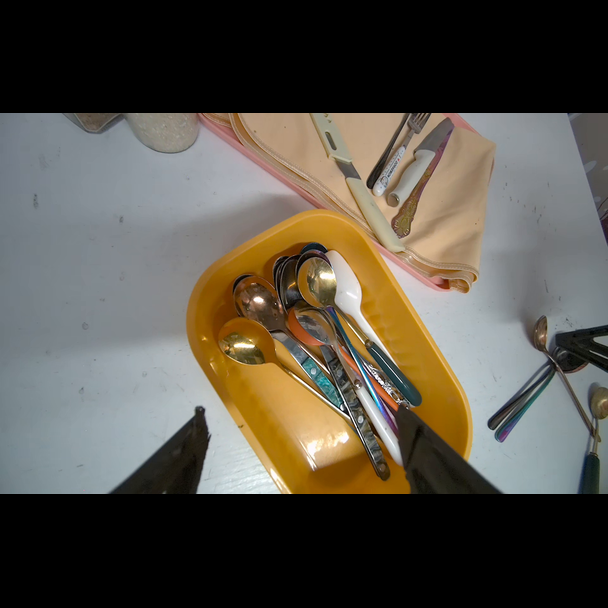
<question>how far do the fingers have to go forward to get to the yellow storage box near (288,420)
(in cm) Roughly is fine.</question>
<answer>7 cm</answer>
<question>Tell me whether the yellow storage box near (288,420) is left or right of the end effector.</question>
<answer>Left</answer>
